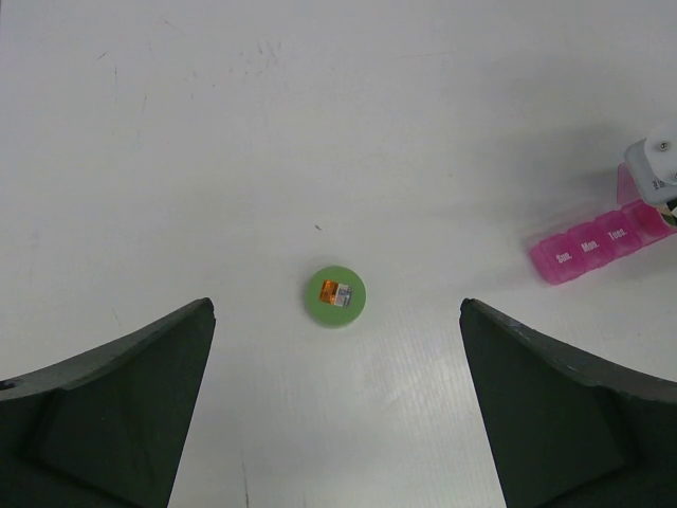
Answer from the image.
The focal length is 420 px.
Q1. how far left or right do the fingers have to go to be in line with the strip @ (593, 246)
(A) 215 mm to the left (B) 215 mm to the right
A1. B

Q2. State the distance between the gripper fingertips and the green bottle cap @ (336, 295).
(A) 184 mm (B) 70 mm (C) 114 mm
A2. A

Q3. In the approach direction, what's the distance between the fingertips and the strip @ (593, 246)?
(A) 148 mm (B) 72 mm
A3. A

